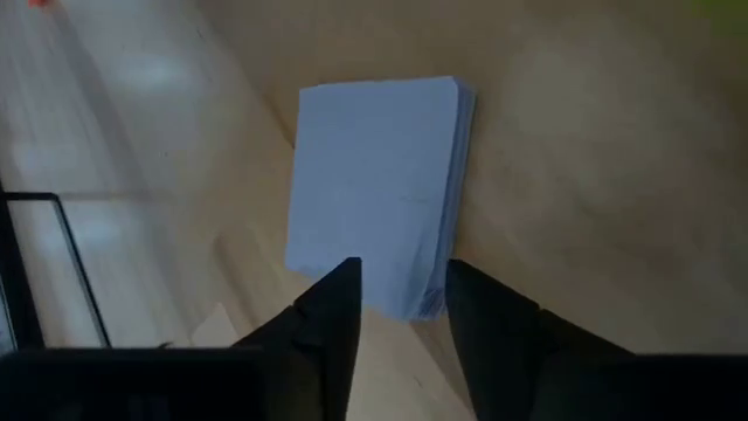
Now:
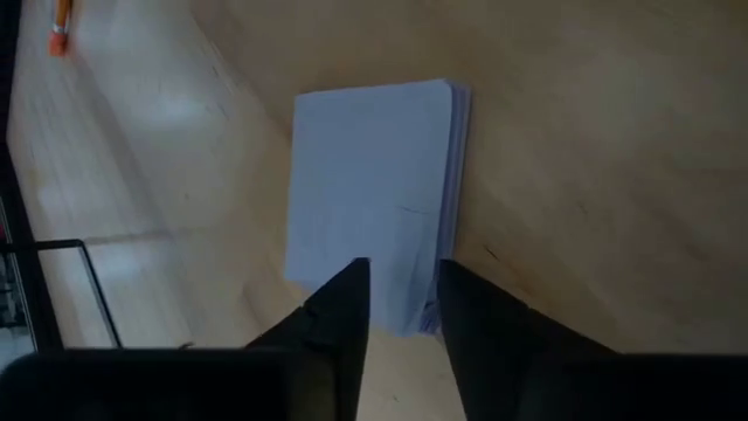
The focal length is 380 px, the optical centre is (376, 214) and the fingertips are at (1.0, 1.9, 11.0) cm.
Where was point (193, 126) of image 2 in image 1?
[177, 91]
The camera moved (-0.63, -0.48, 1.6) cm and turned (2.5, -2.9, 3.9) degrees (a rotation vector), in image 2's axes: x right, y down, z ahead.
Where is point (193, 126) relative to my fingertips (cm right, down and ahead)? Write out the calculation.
In image 1: (177, 91)
Lens distortion: small
With the camera's turn undone = (177, 91) rotated by (-2.5, 2.9, -3.9) degrees = (196, 124)
Shift in x = 196 - 193 = 3 px, too small to triangulate
Estimated depth ≈ 21.3 cm
Right of the camera = (x - centre x) × depth / focal length = (193 - 376) × 21.3 / 380 = -10.3 cm
Down from the camera = (y - centre y) × depth / focal length = (126 - 214) × 21.3 / 380 = -4.9 cm
Offset = (right, down, depth) - fingertips = (-10.3, -4.9, 21.3) - (1.0, 1.9, 11.0) = (-11.3, -6.8, 10.3) cm
If I closed now, would that point be between the fingertips? no
